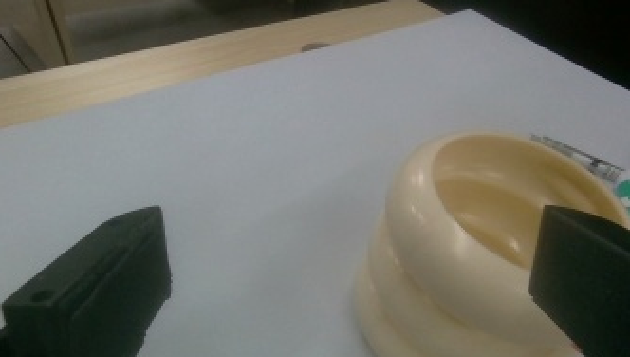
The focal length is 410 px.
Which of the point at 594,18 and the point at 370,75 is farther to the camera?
the point at 594,18

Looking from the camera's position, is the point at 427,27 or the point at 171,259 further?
the point at 427,27

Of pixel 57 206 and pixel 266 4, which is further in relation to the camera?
pixel 266 4

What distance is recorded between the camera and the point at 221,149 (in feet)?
0.978

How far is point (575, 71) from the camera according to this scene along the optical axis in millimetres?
485

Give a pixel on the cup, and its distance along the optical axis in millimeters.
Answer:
(477, 283), 134 millimeters

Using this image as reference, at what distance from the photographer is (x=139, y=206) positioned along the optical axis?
0.820 feet

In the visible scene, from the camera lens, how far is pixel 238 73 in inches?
14.79

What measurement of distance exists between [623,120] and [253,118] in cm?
36.9

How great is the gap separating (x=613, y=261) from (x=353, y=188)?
0.724ft

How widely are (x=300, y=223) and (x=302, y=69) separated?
19.0 centimetres

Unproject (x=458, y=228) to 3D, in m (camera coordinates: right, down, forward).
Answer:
(0.049, 0.017, 0.141)

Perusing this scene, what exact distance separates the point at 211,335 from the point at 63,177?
0.146 metres

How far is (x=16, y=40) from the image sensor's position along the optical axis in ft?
4.142

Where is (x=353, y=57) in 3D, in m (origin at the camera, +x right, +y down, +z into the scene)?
(0.040, -0.124, 0.429)

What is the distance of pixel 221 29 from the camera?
1740mm

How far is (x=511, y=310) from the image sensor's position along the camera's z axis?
13.1 cm

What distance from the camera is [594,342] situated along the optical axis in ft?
0.243
